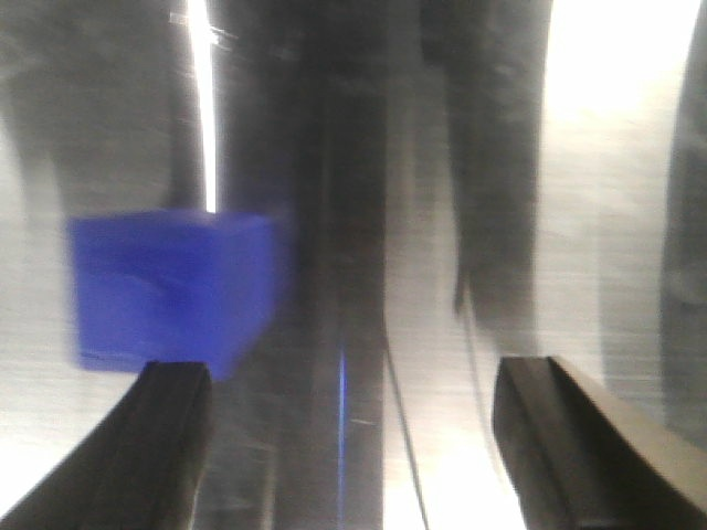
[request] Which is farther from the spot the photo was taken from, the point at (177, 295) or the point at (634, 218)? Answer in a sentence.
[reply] The point at (634, 218) is further away.
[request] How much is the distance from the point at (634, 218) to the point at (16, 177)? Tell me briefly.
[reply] roughly 24.7cm
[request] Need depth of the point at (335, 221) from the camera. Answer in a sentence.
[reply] Its depth is about 22.0cm.
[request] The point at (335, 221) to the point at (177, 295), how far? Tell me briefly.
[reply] approx 8.4cm
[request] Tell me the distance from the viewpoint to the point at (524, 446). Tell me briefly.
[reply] 9.5cm.
